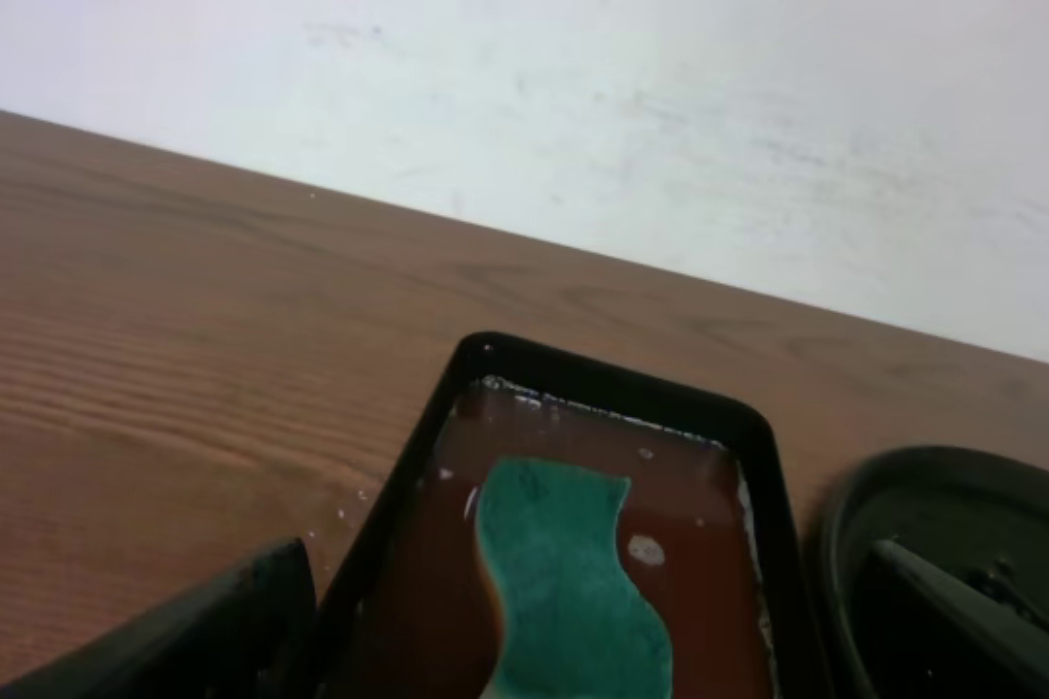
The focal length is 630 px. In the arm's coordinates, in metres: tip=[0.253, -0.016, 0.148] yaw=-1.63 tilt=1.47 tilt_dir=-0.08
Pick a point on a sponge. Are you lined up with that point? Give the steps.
Sponge: at (572, 581)
Where the gripper would land if lowered straight down: below the image
Offset right in the image ≈ 0.033 m
Offset up in the image ≈ 0.106 m
Image right, in the arm's axes = (cos(yaw), sin(yaw)) = (cos(-1.63), sin(-1.63)) = (-0.059, -0.998)
Image up, in the arm's axes = (-sin(yaw), cos(yaw)) = (0.998, -0.059)
Move = offset right · image right + offset up · image up = 0.033 · (-0.059, -0.998) + 0.106 · (0.998, -0.059) = (0.104, -0.039) m
Target = tip + move = (0.253, -0.016) + (0.104, -0.039) = (0.357, -0.055) m
Length of the move = √(0.104² + (-0.039)²) = 0.111 m
Lined up (within 0.02 m)? 0.111 ≥ 0.02, so no
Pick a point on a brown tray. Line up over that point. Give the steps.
Brown tray: at (601, 369)
Where the gripper would land if lowered straight down: below the image
Offset right in the image ≈ 0.044 m
Offset up in the image ≈ 0.252 m
Image right, in the arm's axes = (cos(yaw), sin(yaw)) = (cos(-1.63), sin(-1.63)) = (-0.059, -0.998)
Image up, in the arm's axes = (-sin(yaw), cos(yaw)) = (0.998, -0.059)
Move = offset right · image right + offset up · image up = 0.044 · (-0.059, -0.998) + 0.252 · (0.998, -0.059) = (0.249, -0.059) m
Target = tip + move = (0.253, -0.016) + (0.249, -0.059) = (0.502, -0.075) m
Length of the move = √(0.249² + (-0.059)²) = 0.256 m
Lined up before moving (within 0.02 m)? 0.256 ≥ 0.02, so no
